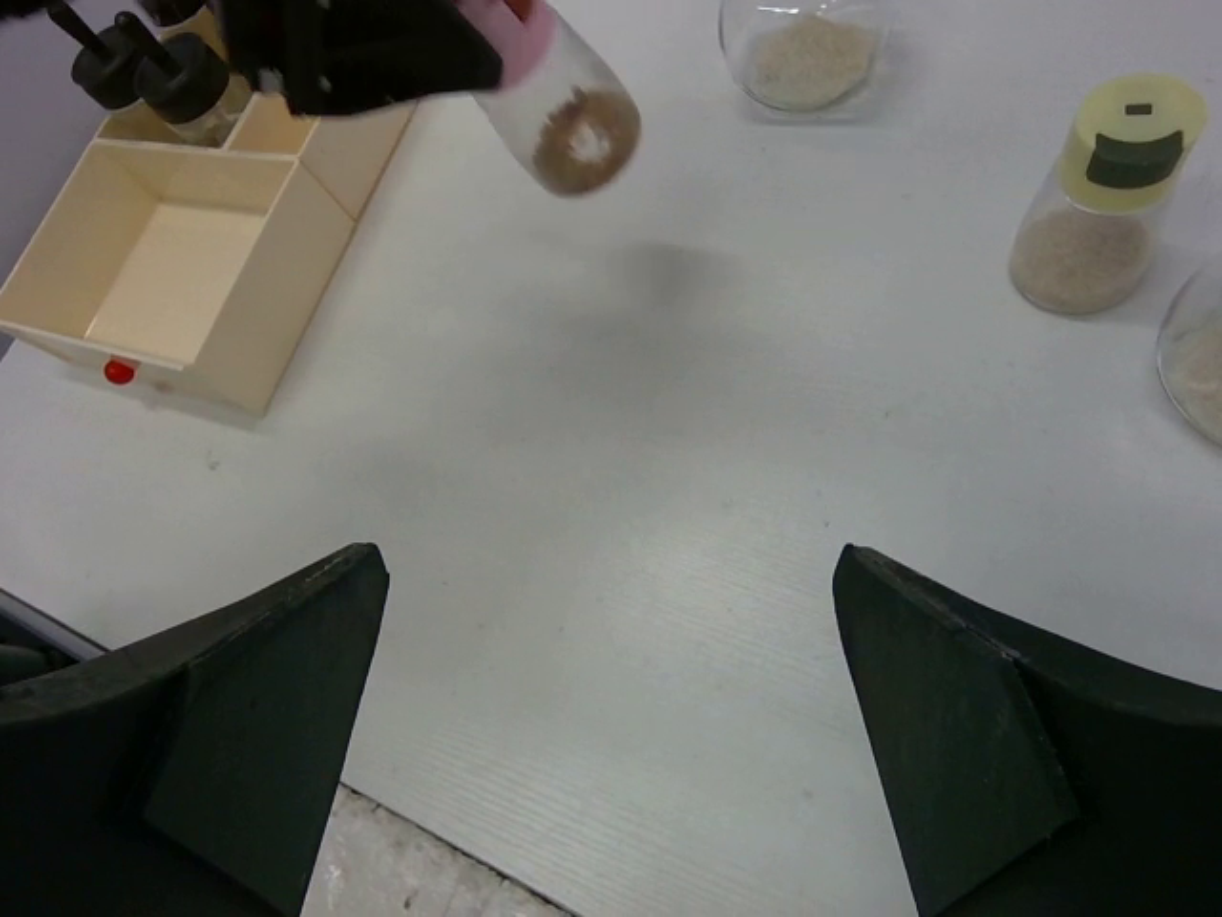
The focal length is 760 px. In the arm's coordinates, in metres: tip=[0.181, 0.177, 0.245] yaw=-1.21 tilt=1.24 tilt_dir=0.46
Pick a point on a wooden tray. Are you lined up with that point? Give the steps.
Wooden tray: at (193, 383)
Going straight down, the gripper lands at: (755, 674)
Error right in the image: about -0.350 m
Error up in the image: about 0.193 m
Image right, in the arm's axes = (cos(yaw), sin(yaw)) = (cos(-1.21), sin(-1.21)) = (0.353, -0.936)
Image up, in the arm's axes = (-sin(yaw), cos(yaw)) = (0.936, 0.353)
Move = error right * image right + error up * image up = -0.350 * (0.353, -0.936) + 0.193 * (0.936, 0.353) = (0.057, 0.396) m
Target = tip + move = (0.181, 0.177) + (0.057, 0.396) = (0.238, 0.573) m
Distance to move = sqrt(0.057^2 + 0.396^2) = 0.400 m
Lined up (within 0.02 m)? 0.400 >= 0.02, so no
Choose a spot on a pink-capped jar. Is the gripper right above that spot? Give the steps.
Pink-capped jar: at (569, 119)
Going straight down, the gripper lands at: (755, 674)
Error right in the image: about -0.045 m
Error up in the image: about 0.221 m
Image right, in the arm's axes = (cos(yaw), sin(yaw)) = (cos(-1.21), sin(-1.21)) = (0.353, -0.936)
Image up, in the arm's axes = (-sin(yaw), cos(yaw)) = (0.936, 0.353)
Move = error right * image right + error up * image up = -0.045 * (0.353, -0.936) + 0.221 * (0.936, 0.353) = (0.191, 0.120) m
Target = tip + move = (0.181, 0.177) + (0.191, 0.120) = (0.372, 0.297) m
Distance to move = sqrt(0.191^2 + 0.120^2) = 0.226 m
Lined up (within 0.02 m)? 0.226 >= 0.02, so no
